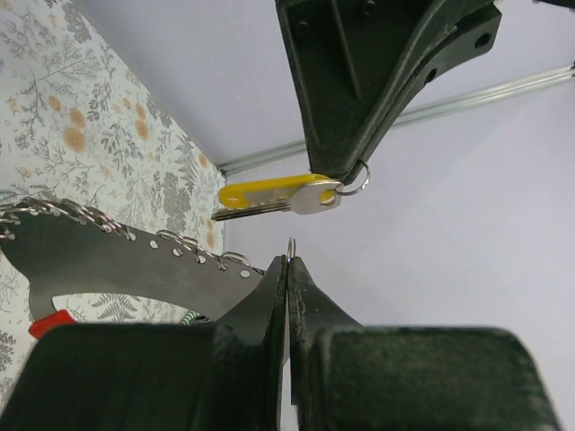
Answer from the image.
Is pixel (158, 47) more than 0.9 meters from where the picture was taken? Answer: No
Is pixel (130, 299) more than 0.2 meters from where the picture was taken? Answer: Yes
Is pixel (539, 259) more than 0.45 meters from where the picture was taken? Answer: Yes
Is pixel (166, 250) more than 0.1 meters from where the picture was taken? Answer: Yes
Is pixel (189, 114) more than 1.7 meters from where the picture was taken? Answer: No
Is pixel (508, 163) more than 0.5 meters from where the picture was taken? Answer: Yes
